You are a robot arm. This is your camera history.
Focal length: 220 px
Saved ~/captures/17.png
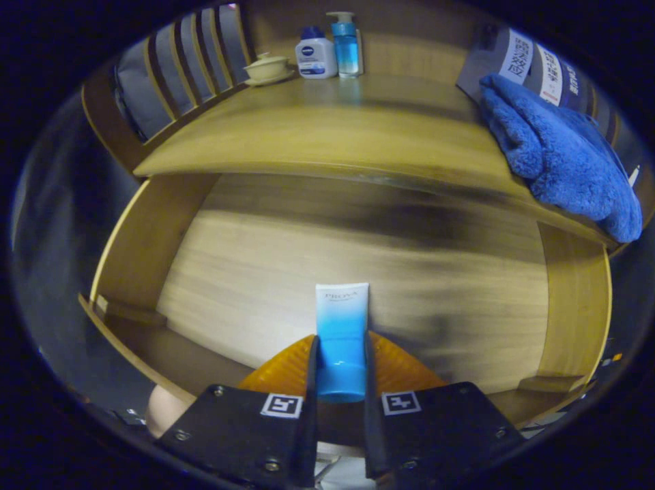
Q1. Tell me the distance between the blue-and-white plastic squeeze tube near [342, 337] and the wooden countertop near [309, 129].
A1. 6.9 inches

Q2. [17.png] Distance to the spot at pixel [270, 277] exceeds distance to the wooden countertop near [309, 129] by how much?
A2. 3.2 inches

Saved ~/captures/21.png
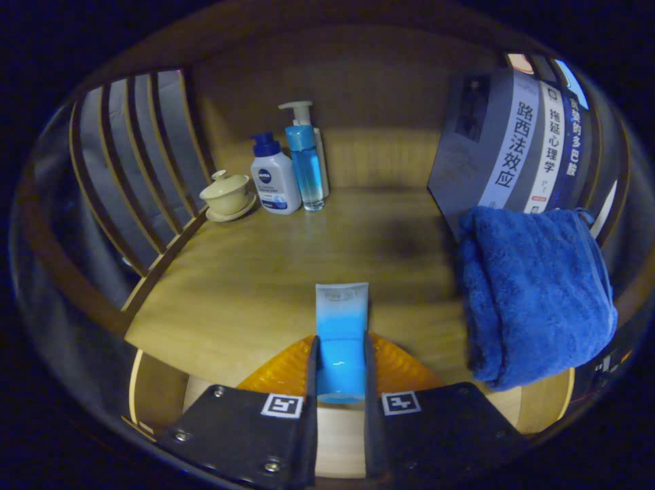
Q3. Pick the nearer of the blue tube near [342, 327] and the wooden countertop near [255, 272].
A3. The blue tube

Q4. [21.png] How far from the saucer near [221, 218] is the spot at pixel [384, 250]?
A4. 10.0 inches

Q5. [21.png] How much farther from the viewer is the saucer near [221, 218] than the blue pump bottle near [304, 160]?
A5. 2.1 inches

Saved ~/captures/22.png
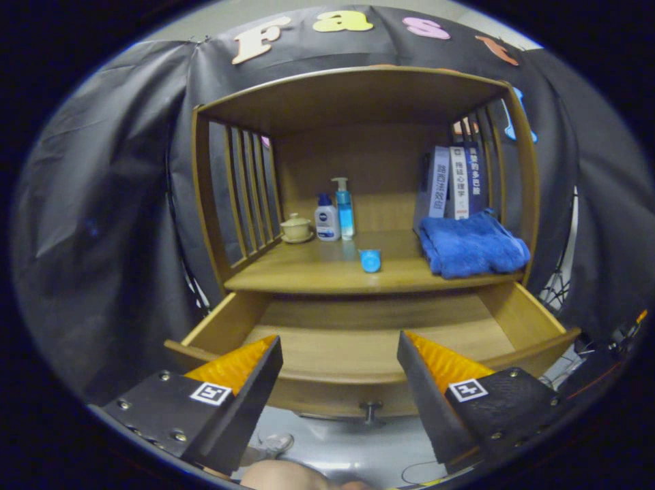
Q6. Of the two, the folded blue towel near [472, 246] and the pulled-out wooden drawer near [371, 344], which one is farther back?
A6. The pulled-out wooden drawer

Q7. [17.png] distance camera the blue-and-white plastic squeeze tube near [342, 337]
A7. 5.2 inches

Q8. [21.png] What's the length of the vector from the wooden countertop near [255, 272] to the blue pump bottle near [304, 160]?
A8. 6.9 inches

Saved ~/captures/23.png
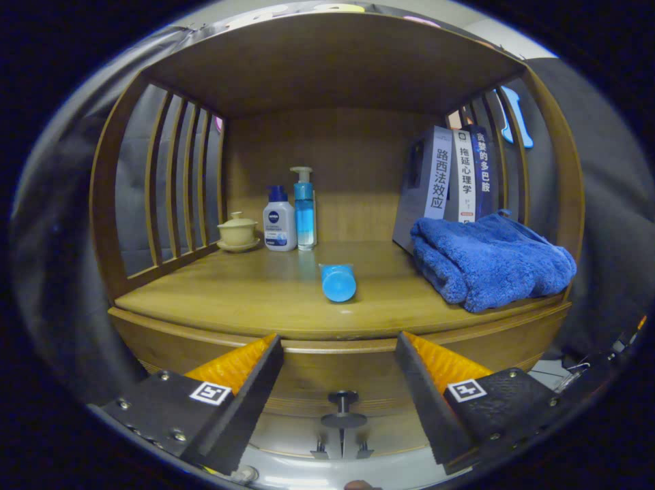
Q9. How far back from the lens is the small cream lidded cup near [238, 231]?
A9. 16.3 inches

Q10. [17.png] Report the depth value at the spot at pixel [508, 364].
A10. 5.7 inches

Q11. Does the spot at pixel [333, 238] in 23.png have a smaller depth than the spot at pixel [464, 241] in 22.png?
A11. No

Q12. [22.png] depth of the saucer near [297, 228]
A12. 23.5 inches

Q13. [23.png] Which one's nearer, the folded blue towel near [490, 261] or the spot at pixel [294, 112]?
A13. The folded blue towel near [490, 261]

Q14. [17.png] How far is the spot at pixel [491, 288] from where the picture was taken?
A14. 7.4 inches

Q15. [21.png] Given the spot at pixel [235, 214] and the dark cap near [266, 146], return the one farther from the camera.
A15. The spot at pixel [235, 214]

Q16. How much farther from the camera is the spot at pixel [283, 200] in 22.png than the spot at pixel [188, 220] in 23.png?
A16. 13.1 inches

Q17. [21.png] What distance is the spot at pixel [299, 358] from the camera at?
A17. 4.1 inches

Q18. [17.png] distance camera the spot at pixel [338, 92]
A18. 8.0 inches

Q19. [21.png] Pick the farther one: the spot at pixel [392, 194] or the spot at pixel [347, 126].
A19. The spot at pixel [392, 194]

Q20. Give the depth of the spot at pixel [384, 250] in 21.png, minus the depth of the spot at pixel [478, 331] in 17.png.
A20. 3.0 inches

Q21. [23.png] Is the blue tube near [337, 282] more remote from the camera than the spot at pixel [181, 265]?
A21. No

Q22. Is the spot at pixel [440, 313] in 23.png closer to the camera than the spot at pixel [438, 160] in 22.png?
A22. Yes

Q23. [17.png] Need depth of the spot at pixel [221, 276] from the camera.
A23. 9.6 inches

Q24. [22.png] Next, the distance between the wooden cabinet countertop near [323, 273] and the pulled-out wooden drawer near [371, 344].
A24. 6.7 inches

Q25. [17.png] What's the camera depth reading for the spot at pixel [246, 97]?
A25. 9.5 inches

